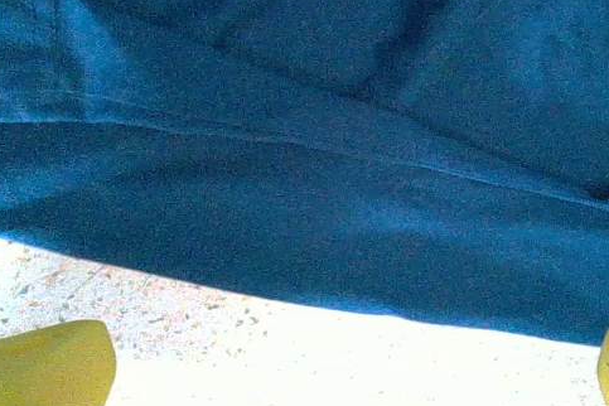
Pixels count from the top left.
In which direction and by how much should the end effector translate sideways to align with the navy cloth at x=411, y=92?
Right: 28 mm
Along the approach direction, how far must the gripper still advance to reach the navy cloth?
176 mm
